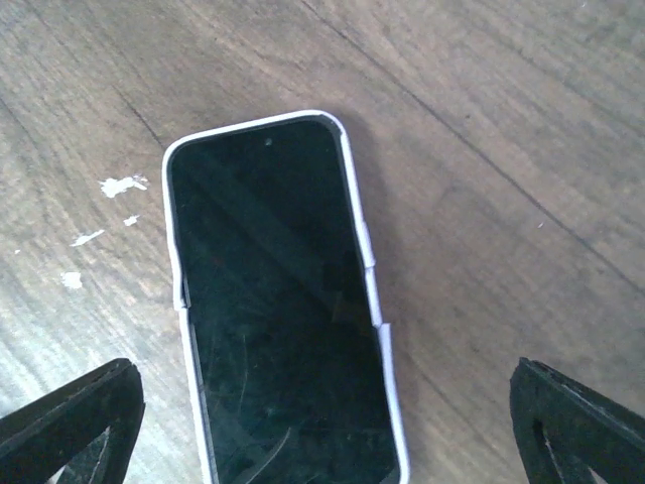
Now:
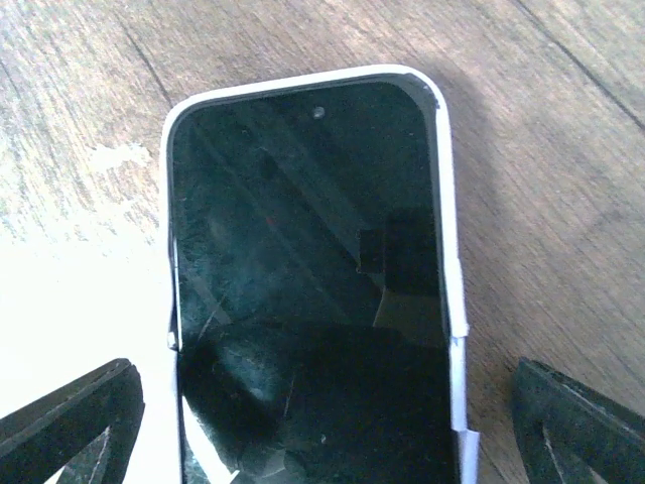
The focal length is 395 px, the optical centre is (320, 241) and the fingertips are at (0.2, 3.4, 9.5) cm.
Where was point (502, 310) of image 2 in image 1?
[397, 254]
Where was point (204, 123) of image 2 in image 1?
[191, 155]
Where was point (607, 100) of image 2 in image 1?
[439, 122]
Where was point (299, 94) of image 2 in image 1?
[255, 131]
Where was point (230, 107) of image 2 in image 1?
[209, 143]
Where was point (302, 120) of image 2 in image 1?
[258, 149]
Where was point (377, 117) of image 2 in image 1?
[305, 142]
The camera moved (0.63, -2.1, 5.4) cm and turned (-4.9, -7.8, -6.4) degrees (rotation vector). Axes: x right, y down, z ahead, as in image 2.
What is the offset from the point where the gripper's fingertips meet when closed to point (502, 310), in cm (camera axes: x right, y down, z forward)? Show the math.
Match in image 1: (397, 254)
Lens distortion: small
Without the rotation = (397, 254) rotated by (4.9, 7.8, 6.4) degrees = (454, 232)
Disparity in y = 232 - 310 = -78 px
Pixels from centre = 232 - 241 = -9 px
Depth = (focal length * move down - pixels from centre * move ahead) / disparity = (395 * (-2.1) - (-9) * 5.4) / (-78) = (-829.5 - (-48.6)) / (-78) = -780.9 / (-78) = 10.0 cm
Right of the camera = (x - centre x) * depth / focal length = (502 - 320) * 10.0 / 395 = 4.6 cm
Down from the camera = (y - centre y) * depth / focal length = (310 - 241) * 10.0 / 395 = 1.7 cm
From the fingertips = (right, down, depth) - fingertips = (4.6, 1.7, 10.0) - (0.2, 3.4, 9.5) = (4.4, -1.7, 0.5) cm
Would closing now pinch that exact spot? maybe
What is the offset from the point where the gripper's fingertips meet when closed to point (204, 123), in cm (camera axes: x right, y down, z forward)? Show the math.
Match in image 1: (191, 155)
Lens distortion: small
Without the rotation = (191, 155) rotated by (4.9, 7.8, 6.4) degrees = (258, 111)
Disparity in x = 258 - 204 = 54 px
Pixels from centre = 258 - 320 = -62 px
Depth = (focal length * move right - pixels from centre * move ahead) / disparity = (395 * 0.63 - (-62) * 5.4) / 54 = (248.85 - (-334.8)) / 54 = 583.65 / 54 = 10.8 cm
Right of the camera = (x - centre x) * depth / focal length = (204 - 320) * 10.8 / 395 = -3.2 cm
Down from the camera = (y - centre y) * depth / focal length = (123 - 241) * 10.8 / 395 = -3.2 cm
From the fingertips = (right, down, depth) - fingertips = (-3.2, -3.2, 10.8) - (0.2, 3.4, 9.5) = (-3.4, -6.6, 1.3) cm
Would closing now pinch that exact spot? no
